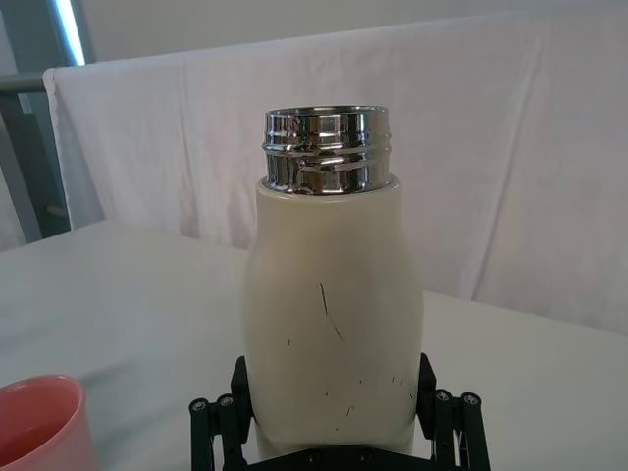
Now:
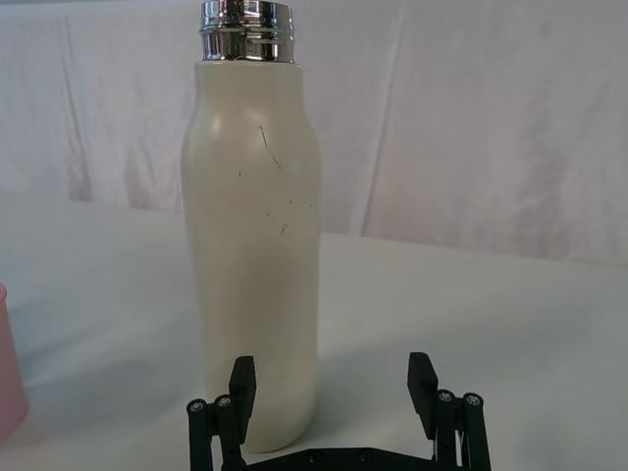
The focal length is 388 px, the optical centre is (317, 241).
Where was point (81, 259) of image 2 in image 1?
[176, 308]
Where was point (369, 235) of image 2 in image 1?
[482, 297]
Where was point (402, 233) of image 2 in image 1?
[525, 298]
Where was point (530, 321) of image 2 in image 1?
out of view
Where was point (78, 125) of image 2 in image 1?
[190, 163]
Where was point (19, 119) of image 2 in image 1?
[144, 157]
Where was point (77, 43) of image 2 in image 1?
[193, 89]
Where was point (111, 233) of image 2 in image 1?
[208, 276]
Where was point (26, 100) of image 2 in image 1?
[150, 141]
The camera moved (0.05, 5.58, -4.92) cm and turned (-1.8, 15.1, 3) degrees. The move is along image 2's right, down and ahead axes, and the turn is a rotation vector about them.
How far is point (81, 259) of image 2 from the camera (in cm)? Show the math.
Match in image 1: (176, 308)
Lens distortion: small
With the camera's turn undone = (176, 308) rotated by (1.8, -15.1, -3) degrees = (50, 316)
Shift in y = 316 − 259 = 57 px
Pixels from centre = 316 − 241 = 75 px
Depth = (focal length × move down − pixels from centre × move ahead) / shift = (388 × 5.58 − 75 × (-4.92)) / 57 = (2165.04 − (-369)) / 57 = 2534.04 / 57 = 44.5 cm
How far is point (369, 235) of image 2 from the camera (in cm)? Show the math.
Match in image 1: (482, 297)
Lens distortion: small
With the camera's turn undone = (482, 297) rotated by (1.8, -15.1, -3) degrees = (373, 276)
Shift in y = 276 − 235 = 41 px
Pixels from centre = 276 − 241 = 35 px
Depth = (focal length × move down − pixels from centre × move ahead) / shift = (388 × 5.58 − 35 × (-4.92)) / 41 = (2165.04 − (-172.2)) / 41 = 2337.24 / 41 = 57.0 cm
